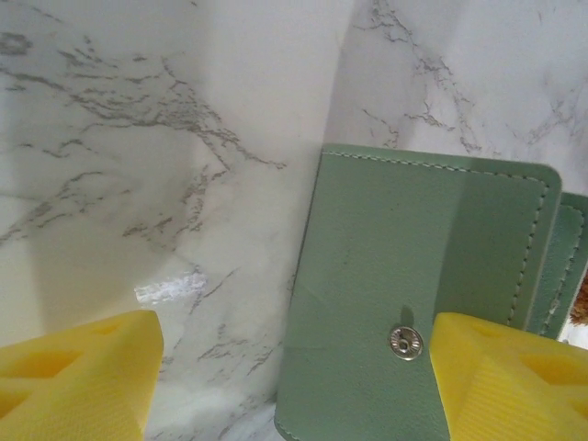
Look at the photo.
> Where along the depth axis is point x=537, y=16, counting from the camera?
about 8.6 inches
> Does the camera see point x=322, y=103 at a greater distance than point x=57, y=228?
yes
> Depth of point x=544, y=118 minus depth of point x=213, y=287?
about 6.4 inches
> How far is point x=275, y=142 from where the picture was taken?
about 4.4 inches
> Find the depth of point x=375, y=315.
about 4.3 inches
